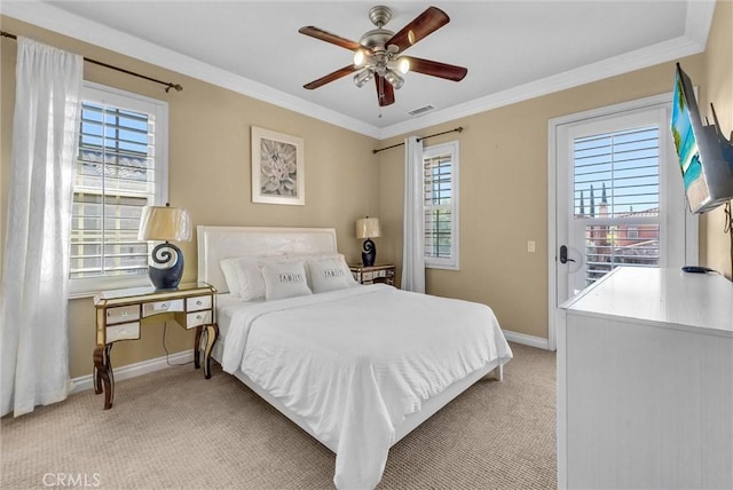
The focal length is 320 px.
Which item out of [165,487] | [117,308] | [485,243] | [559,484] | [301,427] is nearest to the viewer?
[559,484]

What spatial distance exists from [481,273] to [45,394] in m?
4.10

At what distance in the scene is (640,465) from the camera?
82 cm

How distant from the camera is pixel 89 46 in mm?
2539

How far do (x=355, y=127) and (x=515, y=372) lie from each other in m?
3.66

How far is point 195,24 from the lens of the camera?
8.25 ft

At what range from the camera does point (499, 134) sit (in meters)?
3.75

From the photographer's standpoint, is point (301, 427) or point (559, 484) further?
point (301, 427)

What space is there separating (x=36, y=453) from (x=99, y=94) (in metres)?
2.51

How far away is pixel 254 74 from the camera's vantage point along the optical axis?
3.32m

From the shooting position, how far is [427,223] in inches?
177

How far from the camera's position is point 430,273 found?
4465mm

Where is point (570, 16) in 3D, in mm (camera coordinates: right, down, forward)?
(1518, -1697, 2395)

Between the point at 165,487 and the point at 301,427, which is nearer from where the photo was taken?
the point at 165,487

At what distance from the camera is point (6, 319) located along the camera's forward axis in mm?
2146

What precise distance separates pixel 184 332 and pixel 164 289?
69 cm

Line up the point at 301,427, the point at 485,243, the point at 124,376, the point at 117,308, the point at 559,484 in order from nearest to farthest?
the point at 559,484
the point at 301,427
the point at 117,308
the point at 124,376
the point at 485,243

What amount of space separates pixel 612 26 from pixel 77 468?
455cm

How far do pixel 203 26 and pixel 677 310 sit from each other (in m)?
3.32

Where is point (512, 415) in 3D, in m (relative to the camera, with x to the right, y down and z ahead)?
(1.00, 1.16, 2.21)

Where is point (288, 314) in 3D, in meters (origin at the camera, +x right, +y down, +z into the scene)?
(-0.57, 0.50, 2.34)

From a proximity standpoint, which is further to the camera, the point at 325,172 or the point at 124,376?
the point at 325,172

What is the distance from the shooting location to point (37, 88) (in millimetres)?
2246
